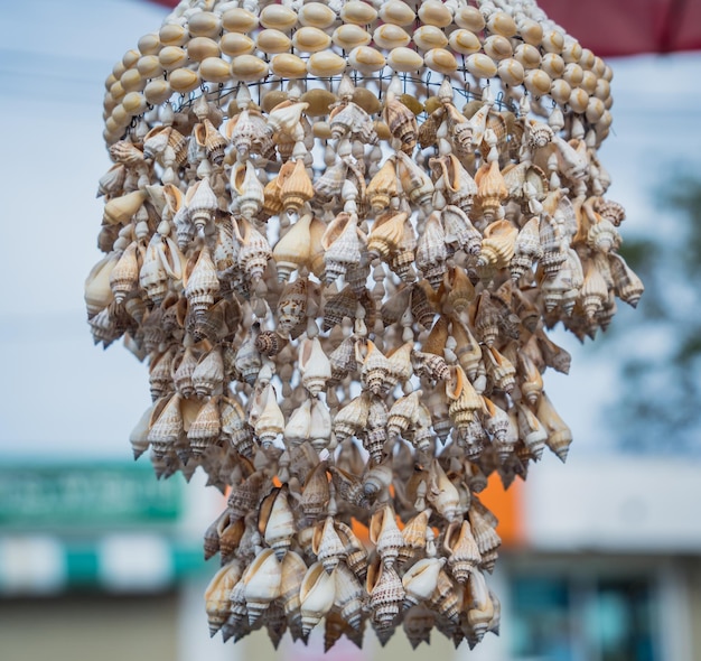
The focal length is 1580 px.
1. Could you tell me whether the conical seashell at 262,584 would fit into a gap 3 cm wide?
Yes.
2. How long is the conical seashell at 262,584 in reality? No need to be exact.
4 cm.
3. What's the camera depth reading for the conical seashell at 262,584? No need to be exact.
80 cm.
